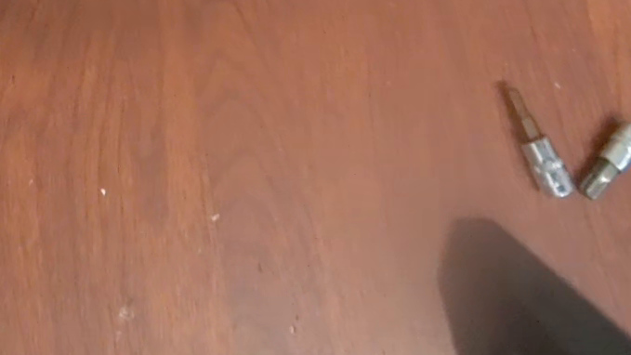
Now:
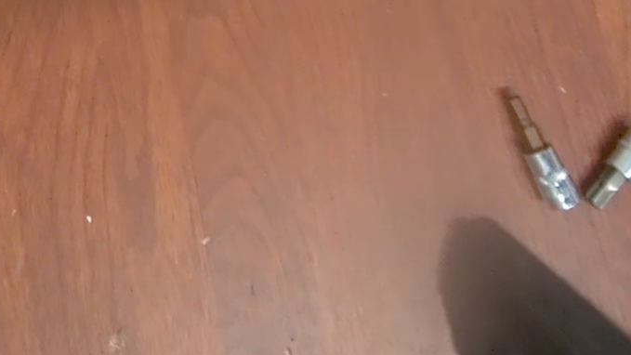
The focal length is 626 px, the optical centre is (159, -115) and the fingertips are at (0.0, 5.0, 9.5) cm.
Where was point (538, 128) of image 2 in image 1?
[534, 119]
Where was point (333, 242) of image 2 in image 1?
[337, 223]
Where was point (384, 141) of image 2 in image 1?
[387, 128]
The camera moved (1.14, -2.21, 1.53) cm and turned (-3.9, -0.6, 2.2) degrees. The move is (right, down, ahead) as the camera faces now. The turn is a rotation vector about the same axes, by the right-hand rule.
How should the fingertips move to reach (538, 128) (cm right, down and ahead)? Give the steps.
Match in image 1: (534, 119)
Lens distortion: small
With the camera's turn undone = (534, 119) rotated by (3.9, 0.6, -2.2) degrees = (542, 59)
Disparity in y = 59 - 128 = -69 px
Pixels from centre = 59 - (-115) = 174 px
Depth = (focal length · move down - pixels from centre · move ahead) / disparity = (626 · (-2.21) - 174 · 1.53) / (-69) = (-1383.46 - 266.22) / (-69) = -1649.68 / (-69) = 23.9 cm
Right of the camera ≈ 14.5 cm
Down from the camera ≈ 8.7 cm
From the fingertips = (right, down, depth) - fingertips = (14.5, 8.7, 23.9) - (0.0, 5.0, 9.5) = (14.5, 3.7, 14.4) cm
Would the fingertips close on that exact spot? no
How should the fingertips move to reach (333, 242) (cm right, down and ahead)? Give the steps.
Match in image 1: (337, 223)
Lens distortion: small
With the camera's turn undone = (337, 223) rotated by (3.9, 0.6, -2.2) degrees = (350, 164)
Disparity in y = 164 - 242 = -78 px
Pixels from centre = 164 - (-115) = 279 px
Depth = (focal length · move down - pixels from centre · move ahead) / disparity = (626 · (-2.21) - 279 · 1.53) / (-78) = (-1383.46 - 426.87) / (-78) = -1810.33 / (-78) = 23.2 cm
Right of the camera ≈ 6.5 cm
Down from the camera ≈ 12.4 cm
From the fingertips = (right, down, depth) - fingertips = (6.5, 12.4, 23.2) - (0.0, 5.0, 9.5) = (6.5, 7.4, 13.7) cm
Would the fingertips close on that exact spot? no
